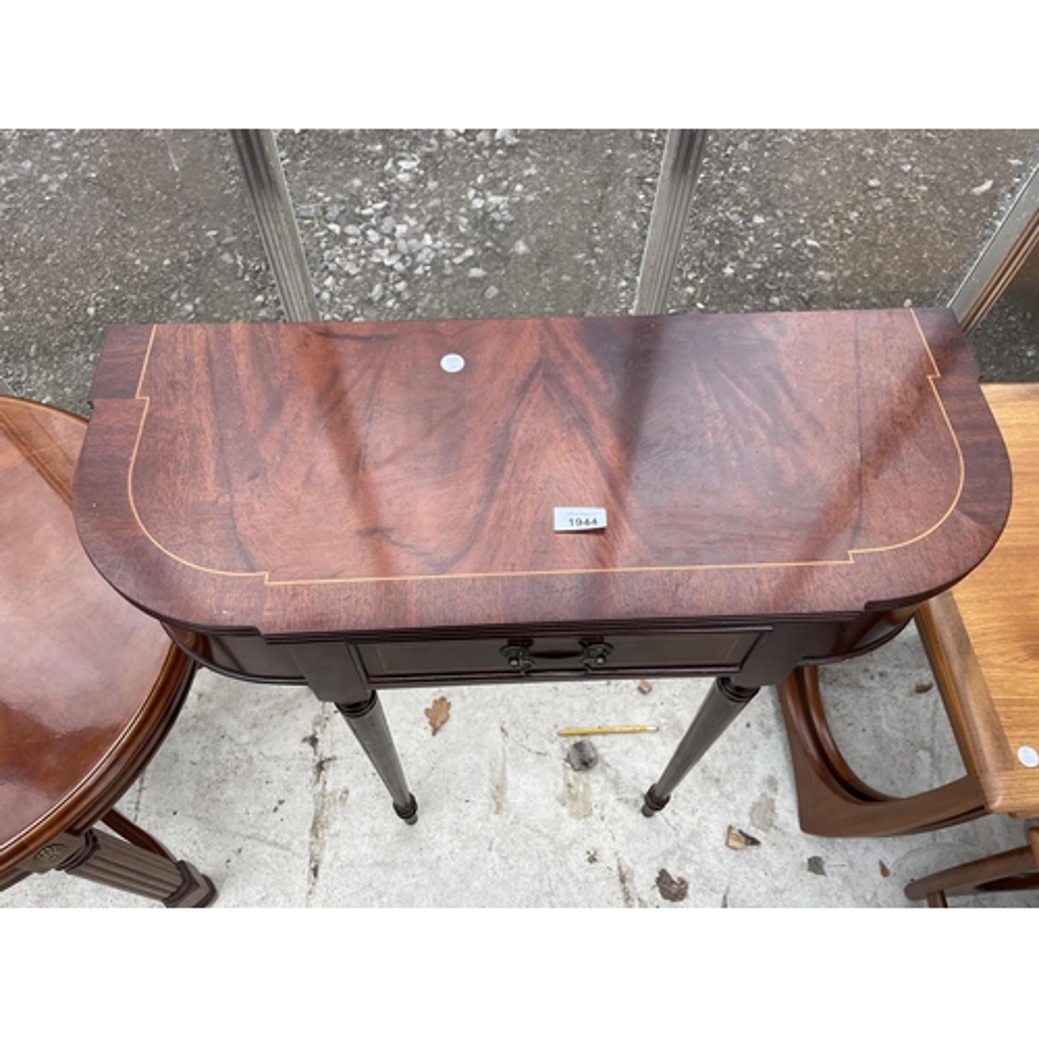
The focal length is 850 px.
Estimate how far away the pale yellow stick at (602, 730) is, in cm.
170.0
